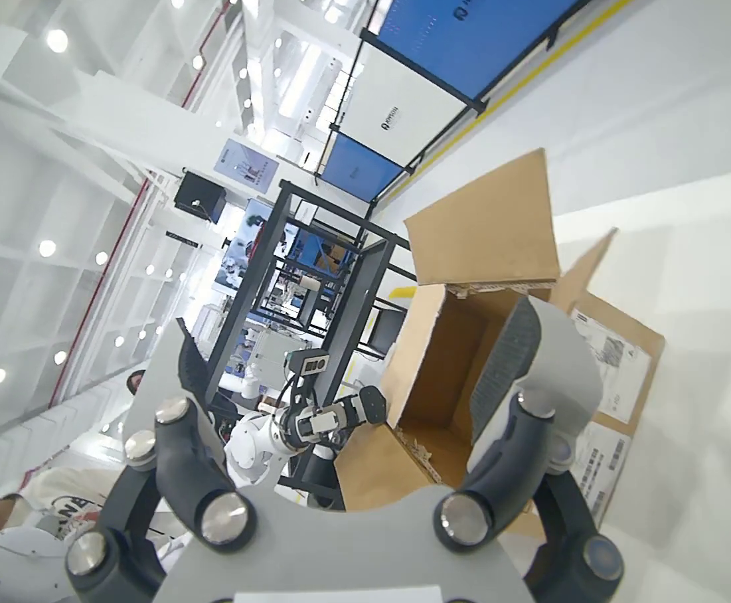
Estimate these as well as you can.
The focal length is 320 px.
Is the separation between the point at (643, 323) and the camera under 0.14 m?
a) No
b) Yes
a) No
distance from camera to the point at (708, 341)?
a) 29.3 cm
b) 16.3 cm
a) 29.3 cm
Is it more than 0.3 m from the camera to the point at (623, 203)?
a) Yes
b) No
a) Yes
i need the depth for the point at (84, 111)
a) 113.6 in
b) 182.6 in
a) 113.6 in
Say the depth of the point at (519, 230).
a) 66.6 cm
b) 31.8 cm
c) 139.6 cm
b) 31.8 cm
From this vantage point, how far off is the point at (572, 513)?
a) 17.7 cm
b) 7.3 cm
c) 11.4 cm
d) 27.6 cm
b) 7.3 cm
